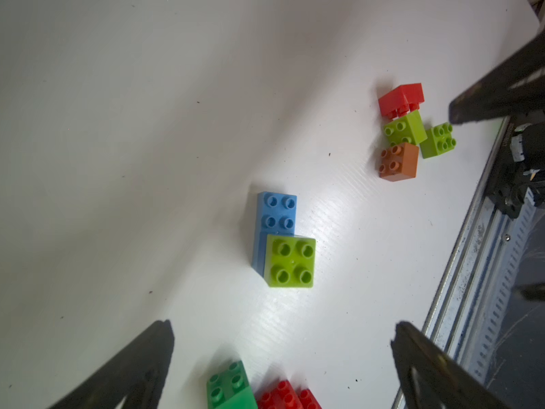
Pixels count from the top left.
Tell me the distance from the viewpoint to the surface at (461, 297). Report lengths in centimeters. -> The depth is 28 cm.
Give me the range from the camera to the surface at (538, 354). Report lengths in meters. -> Its depth is about 0.33 m.
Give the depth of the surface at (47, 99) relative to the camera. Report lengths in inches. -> I'd say 6 in.
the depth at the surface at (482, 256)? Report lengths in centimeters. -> The depth is 30 cm.
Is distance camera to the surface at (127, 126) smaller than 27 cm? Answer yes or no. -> yes
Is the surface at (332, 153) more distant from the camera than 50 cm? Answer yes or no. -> no
